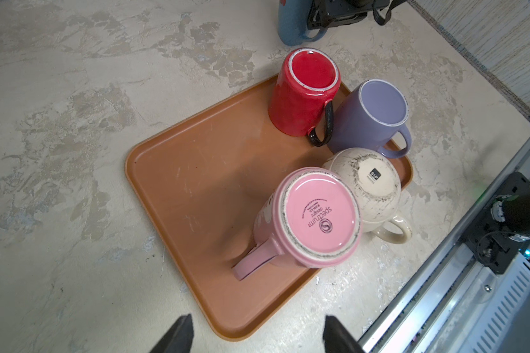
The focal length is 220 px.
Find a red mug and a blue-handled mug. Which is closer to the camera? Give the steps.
Red mug: at (307, 85), depth ≈ 29.1 cm
Blue-handled mug: at (290, 23), depth ≈ 37.8 cm
Comparison: 29.1 < 37.8
Closer to the camera: red mug
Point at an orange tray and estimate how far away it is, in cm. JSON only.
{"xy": [205, 172], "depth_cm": 30.8}
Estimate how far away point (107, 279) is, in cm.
25.2
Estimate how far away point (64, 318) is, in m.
0.234
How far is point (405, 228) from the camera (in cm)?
25.8
